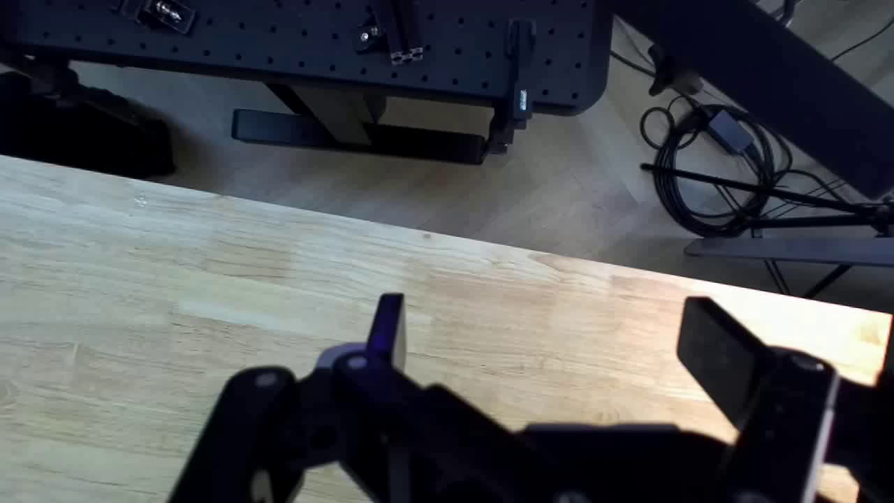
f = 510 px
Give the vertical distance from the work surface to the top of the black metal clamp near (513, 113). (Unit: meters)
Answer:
It reaches 0.06 m.
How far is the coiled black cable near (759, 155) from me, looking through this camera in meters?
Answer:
1.33 m.
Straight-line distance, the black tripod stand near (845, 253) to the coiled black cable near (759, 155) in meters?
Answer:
Approximately 0.52 m.
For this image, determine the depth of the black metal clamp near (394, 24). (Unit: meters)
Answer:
Around 0.53 m.
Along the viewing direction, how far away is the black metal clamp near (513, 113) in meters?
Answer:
The depth is 0.53 m.
